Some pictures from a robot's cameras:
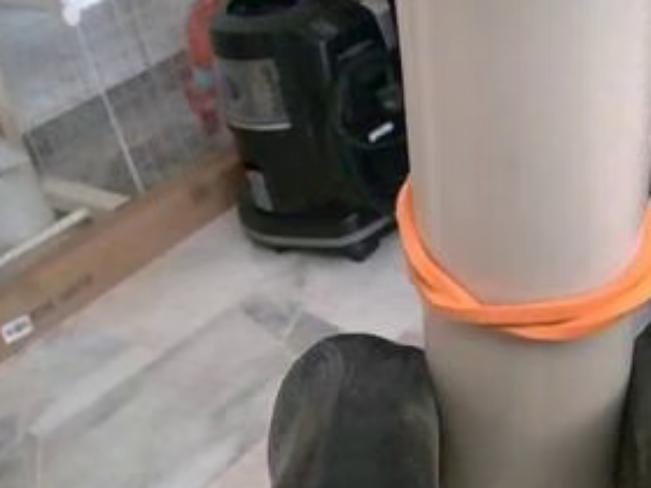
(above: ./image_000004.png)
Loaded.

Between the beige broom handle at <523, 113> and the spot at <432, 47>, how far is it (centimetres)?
0.9 cm.
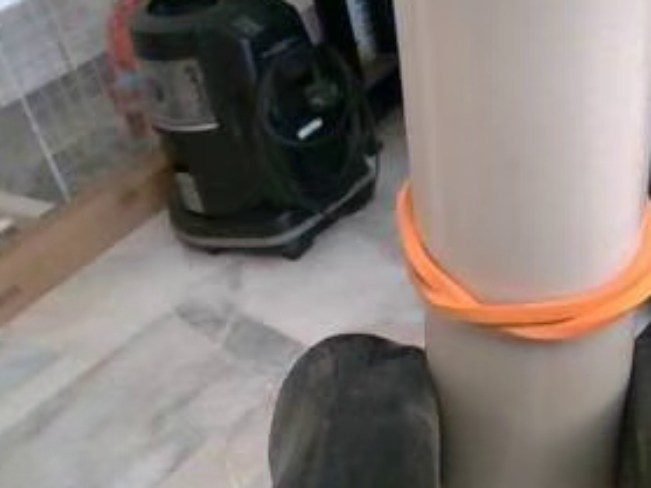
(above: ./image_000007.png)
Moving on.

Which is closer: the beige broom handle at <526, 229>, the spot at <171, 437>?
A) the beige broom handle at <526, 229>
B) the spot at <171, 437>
A
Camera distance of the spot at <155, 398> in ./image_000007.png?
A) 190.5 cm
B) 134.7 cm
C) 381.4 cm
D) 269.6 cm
B
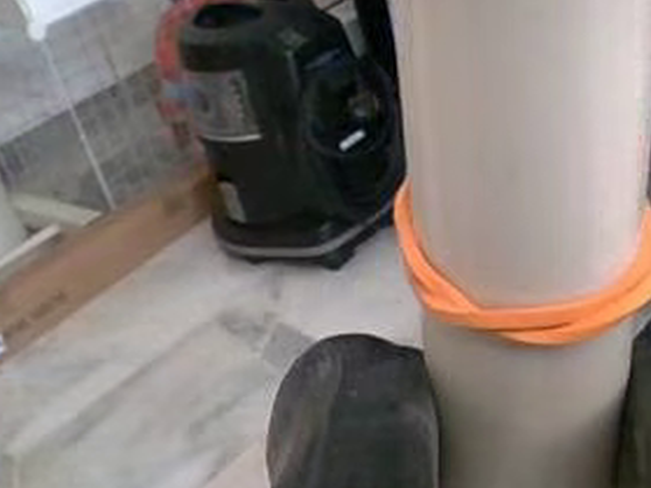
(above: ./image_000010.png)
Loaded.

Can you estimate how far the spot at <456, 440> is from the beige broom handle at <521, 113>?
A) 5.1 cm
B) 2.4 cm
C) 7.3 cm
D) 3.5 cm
D
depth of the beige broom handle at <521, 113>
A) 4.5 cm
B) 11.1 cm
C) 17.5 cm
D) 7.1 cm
D
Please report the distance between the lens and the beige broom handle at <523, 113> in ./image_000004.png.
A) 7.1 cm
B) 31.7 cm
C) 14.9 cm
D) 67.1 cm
A
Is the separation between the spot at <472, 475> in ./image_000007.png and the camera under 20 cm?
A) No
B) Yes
B
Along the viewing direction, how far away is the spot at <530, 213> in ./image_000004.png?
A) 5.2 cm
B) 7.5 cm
B
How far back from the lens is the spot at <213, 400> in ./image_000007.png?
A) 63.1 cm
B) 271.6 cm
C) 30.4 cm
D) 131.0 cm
D
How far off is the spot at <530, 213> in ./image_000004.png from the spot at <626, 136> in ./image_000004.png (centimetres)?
1.1 cm.
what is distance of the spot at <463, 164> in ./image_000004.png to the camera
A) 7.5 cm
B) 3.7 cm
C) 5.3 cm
A
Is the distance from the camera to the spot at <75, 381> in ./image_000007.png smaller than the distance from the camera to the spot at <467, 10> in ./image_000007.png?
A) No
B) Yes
A
